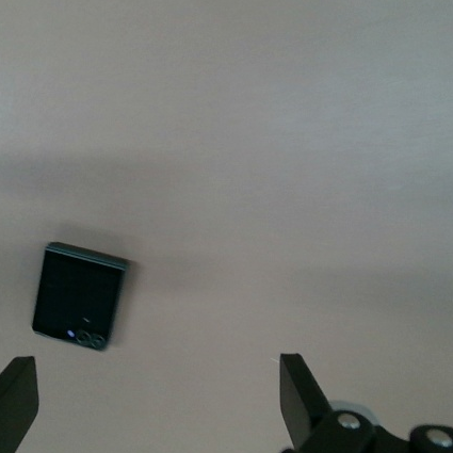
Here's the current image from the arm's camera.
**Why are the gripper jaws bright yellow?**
They aren't yellow; they're black.

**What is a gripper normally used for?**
Grasping and holding objects

**So is the phone at x=79, y=296 left of the fingers, or right of them?**
That's left.

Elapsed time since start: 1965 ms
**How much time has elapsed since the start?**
1965 ms have elapsed since the start.

**If I'm looking through this camera, how far away is the phone at x=79, y=296, in centimetres?**
That's 35.5 centimeters.

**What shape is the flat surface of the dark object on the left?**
Roughly square, with rounded corners

